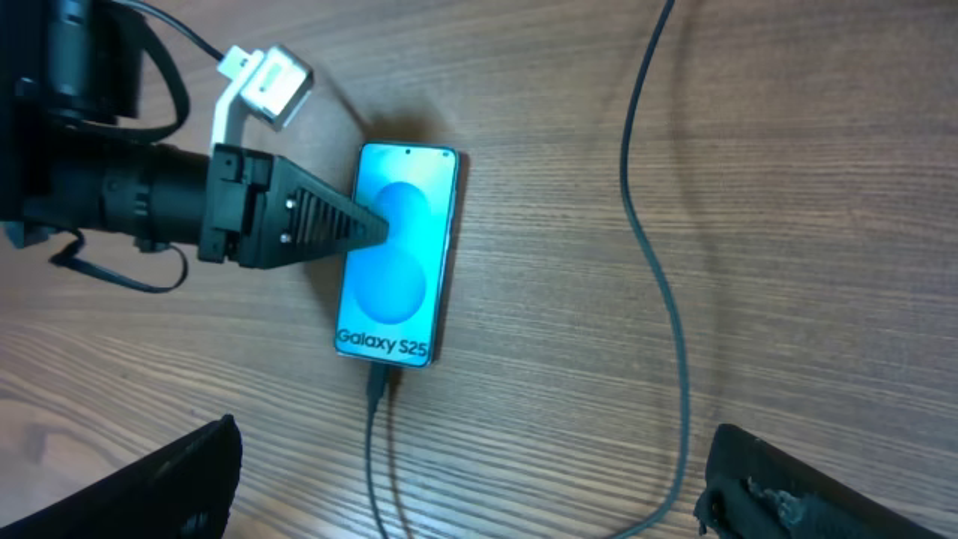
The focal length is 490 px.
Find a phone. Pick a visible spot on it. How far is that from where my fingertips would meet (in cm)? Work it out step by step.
Where the fingertips would meet: at (473, 446), depth ≈ 9.5 cm
Phone: at (394, 276), depth ≈ 31.8 cm
Ahead = object depth − fingertip depth = 31.8 − 9.5 = 22.3 cm
Right of the fingertips ≈ -5.2 cm
Down from the fingertips ≈ -3.0 cm
Total distance = √(ahead² + right² + down²) = √(22.3² + (-5.2)² + (-3.0)²) = 23.1 cm
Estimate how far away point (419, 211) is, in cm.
31.6
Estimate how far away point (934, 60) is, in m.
0.222
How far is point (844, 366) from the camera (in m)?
0.228
